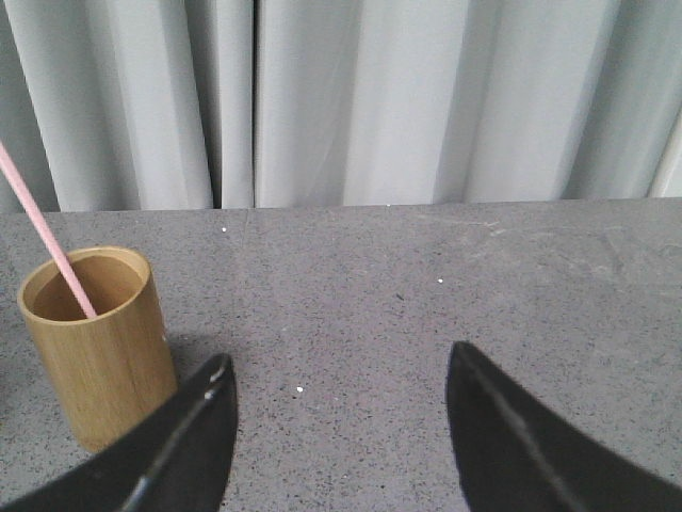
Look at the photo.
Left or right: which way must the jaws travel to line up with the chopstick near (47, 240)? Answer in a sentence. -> With respect to the fingers, the chopstick near (47, 240) is located on the left.
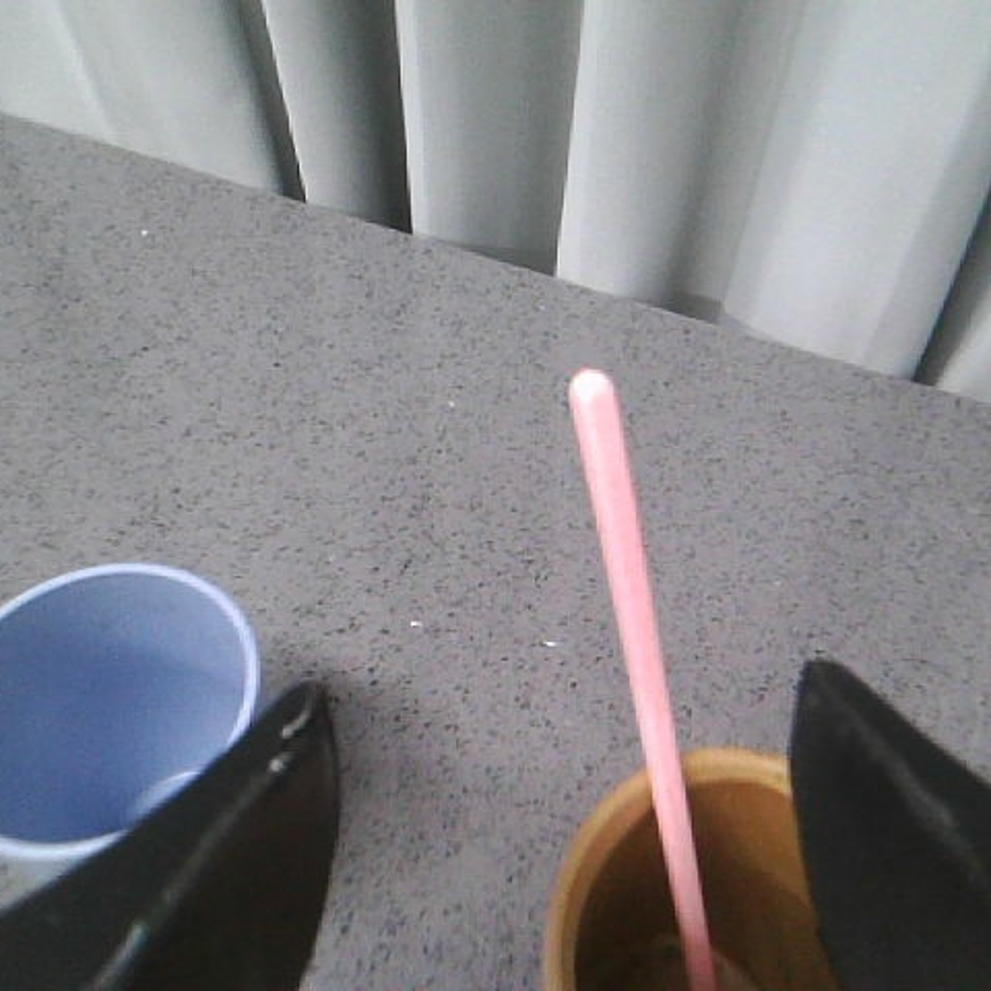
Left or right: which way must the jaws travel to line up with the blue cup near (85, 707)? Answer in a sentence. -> With respect to the fingers, the blue cup near (85, 707) is located on the left.
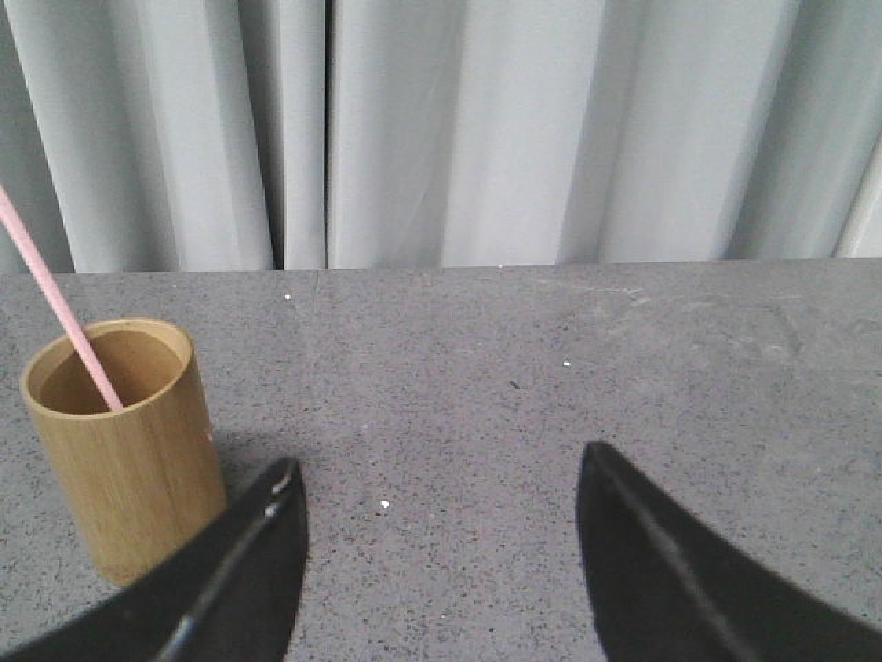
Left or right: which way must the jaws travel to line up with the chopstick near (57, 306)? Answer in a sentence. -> With respect to the fingers, the chopstick near (57, 306) is located on the left.
